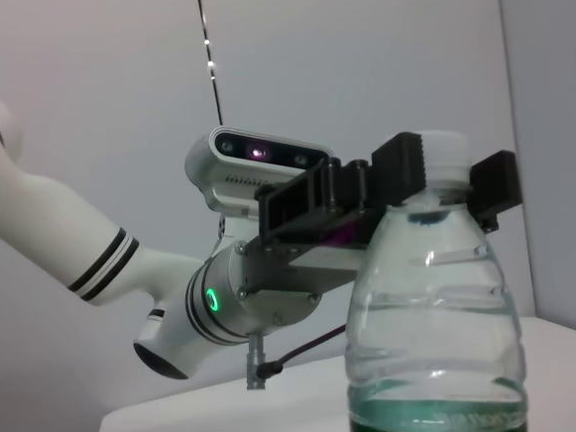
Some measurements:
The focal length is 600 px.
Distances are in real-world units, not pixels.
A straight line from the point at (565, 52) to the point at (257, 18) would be 368 mm long.
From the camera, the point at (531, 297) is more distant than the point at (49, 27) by 142 mm.
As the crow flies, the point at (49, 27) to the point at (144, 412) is 470 mm.
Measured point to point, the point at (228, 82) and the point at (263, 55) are 56 mm apart.
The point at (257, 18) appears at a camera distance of 757 mm.
